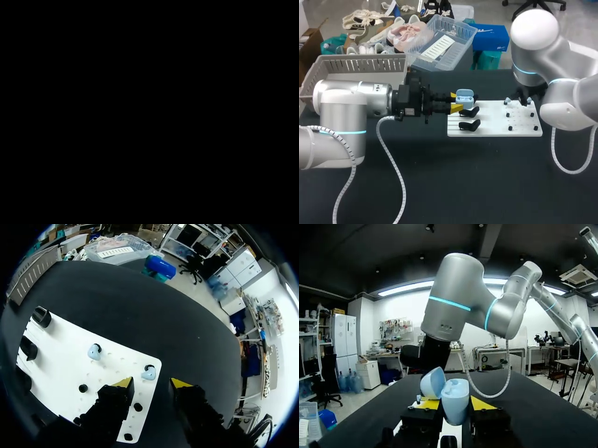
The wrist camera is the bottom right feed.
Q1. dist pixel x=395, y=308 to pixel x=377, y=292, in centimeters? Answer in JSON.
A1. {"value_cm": 85.8}

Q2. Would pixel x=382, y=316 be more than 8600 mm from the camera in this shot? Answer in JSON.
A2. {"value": false}

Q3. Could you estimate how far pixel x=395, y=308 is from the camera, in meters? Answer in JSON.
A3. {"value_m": 3.430}

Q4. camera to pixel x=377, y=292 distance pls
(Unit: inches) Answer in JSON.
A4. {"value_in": 123.3}

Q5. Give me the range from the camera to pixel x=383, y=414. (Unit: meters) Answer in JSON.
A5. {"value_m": 0.274}

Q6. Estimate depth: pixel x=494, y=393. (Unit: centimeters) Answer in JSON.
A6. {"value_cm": 39.4}

